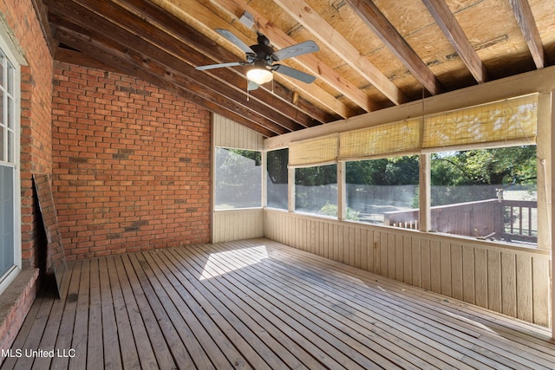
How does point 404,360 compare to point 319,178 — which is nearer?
point 404,360

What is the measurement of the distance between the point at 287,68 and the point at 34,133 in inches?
117

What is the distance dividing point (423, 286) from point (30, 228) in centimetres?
478

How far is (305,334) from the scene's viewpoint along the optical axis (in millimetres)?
2428

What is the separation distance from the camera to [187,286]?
351cm

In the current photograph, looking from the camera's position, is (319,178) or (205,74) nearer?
(205,74)

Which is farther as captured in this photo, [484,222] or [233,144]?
[233,144]

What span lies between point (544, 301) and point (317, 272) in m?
2.53

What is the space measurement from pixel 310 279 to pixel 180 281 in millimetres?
1852

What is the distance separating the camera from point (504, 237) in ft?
9.40

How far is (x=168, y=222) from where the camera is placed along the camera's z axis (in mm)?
5441

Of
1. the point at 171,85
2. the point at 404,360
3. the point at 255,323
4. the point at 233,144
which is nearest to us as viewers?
the point at 404,360

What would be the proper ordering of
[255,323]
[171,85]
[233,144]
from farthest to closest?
[233,144]
[171,85]
[255,323]

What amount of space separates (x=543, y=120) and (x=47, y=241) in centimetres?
585

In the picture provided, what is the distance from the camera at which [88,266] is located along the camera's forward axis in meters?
4.24

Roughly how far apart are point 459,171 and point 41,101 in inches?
214

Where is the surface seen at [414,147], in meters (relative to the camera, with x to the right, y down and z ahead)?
(1.88, -0.51, 3.57)

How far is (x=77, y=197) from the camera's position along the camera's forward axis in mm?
4543

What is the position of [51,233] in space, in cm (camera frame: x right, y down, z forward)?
(-292, 63, 336)

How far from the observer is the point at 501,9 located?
2279 mm

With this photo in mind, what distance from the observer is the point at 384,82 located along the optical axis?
349 cm

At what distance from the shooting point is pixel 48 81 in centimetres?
395

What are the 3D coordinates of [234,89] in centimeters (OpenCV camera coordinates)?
(-78, -173, 471)
